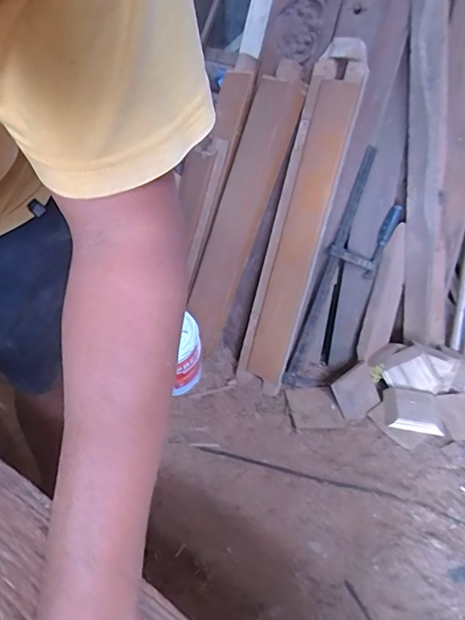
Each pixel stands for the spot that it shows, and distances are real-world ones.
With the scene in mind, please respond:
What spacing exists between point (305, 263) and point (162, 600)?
3.311 ft

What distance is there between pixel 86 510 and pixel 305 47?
1266 mm

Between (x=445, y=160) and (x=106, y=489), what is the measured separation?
47.16 inches

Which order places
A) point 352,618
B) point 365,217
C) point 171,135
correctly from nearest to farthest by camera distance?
point 171,135, point 352,618, point 365,217

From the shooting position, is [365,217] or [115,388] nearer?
[115,388]

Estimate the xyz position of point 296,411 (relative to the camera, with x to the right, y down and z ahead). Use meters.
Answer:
(0.172, 0.274, 1.191)

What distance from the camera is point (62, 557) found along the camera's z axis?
237 millimetres

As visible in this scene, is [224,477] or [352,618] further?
[224,477]

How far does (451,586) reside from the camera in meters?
0.903

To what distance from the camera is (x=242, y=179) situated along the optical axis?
1.270 metres

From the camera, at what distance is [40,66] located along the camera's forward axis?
208 mm

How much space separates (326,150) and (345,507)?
0.870 metres

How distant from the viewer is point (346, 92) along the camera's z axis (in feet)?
3.593

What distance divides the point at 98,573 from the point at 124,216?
206 millimetres

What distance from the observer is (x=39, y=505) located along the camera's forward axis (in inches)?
13.24

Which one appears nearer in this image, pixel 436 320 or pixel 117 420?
pixel 117 420

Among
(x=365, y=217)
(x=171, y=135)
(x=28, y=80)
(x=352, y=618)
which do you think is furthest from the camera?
(x=365, y=217)

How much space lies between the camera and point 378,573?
93.6cm

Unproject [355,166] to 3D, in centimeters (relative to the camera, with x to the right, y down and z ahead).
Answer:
(32.7, -38.3, 117.9)

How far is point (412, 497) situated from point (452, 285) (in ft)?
2.098

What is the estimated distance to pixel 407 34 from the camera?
1.139 m

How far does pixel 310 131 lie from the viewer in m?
1.131

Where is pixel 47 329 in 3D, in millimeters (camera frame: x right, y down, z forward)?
(-273, 28, 652)
